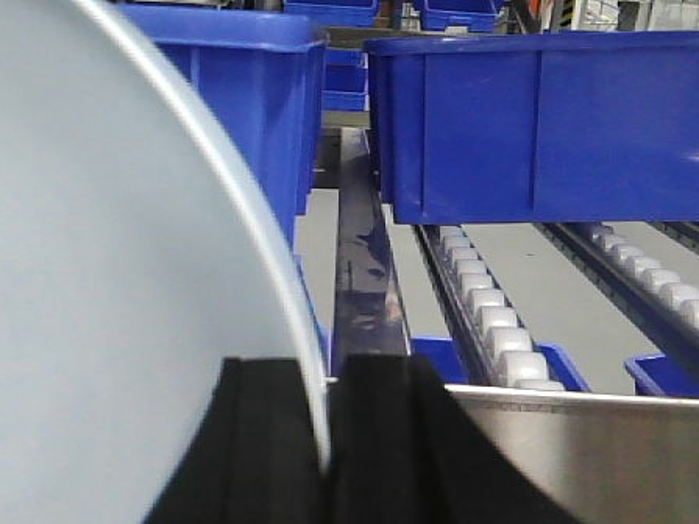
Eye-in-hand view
How far off is the spot located at (24, 320) from whoever took this picture?

Approx. 14.5 cm

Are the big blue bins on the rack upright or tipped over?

The big blue bins are upright.

Which is further off, the spot at (286, 114) or the spot at (654, 100)?

The spot at (654, 100)

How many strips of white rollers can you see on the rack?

Two strips

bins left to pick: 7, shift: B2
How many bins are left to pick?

There are 7 bins left to pick.

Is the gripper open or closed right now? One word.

Closed

